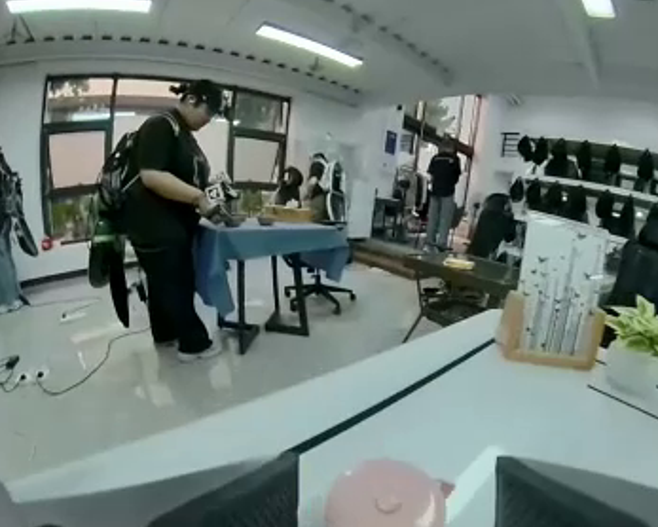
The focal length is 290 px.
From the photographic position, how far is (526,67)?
8.897 ft

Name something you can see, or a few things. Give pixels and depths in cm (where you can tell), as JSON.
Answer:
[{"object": "small potted plant", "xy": [643, 334], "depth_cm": 14.9}, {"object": "small round pink tape measure", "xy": [385, 512]}]

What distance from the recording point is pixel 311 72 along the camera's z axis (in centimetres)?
433.8

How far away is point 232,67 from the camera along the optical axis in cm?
389.9

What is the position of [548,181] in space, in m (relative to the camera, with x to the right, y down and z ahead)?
(2.042, -0.888, 2.259)

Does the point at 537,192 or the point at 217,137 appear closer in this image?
the point at 537,192

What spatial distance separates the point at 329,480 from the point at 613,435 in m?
0.202

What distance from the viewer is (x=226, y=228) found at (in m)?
1.450

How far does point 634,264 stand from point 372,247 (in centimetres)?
389.5

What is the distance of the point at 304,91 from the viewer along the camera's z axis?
4604 mm

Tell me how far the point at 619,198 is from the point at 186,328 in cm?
345.9

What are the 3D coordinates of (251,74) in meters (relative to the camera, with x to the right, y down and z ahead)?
(-1.230, -2.834, 4.112)

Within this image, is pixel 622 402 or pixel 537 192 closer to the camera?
pixel 622 402

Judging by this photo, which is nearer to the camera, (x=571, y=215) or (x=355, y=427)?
(x=355, y=427)

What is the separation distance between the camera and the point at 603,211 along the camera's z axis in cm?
187.2

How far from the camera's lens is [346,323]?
7.376ft

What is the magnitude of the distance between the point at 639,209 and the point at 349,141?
4.522 meters

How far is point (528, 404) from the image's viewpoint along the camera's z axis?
16.1 centimetres
